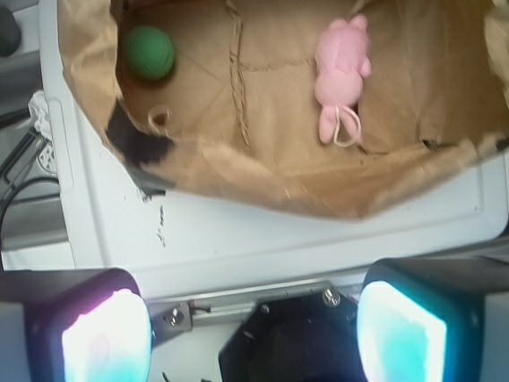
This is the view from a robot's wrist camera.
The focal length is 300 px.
the green ball - width: 4.1cm
camera range to the green ball: 23.8cm
